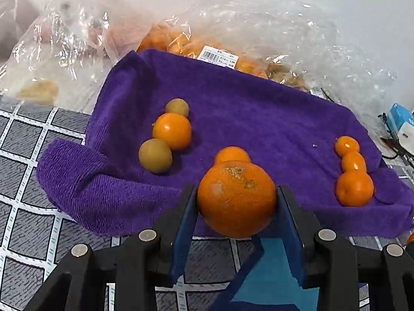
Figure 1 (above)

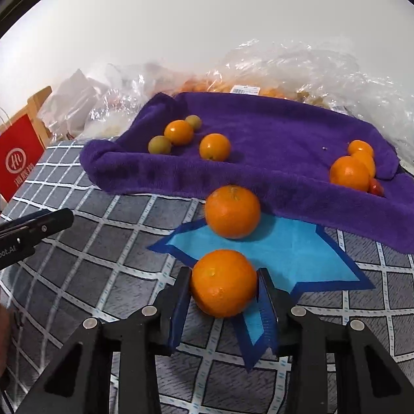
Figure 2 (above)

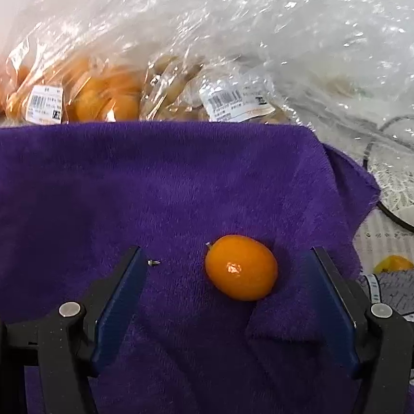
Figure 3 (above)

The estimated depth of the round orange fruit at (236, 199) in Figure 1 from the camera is four inches.
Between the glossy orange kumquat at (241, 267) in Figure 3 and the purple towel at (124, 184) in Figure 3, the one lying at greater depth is the purple towel.
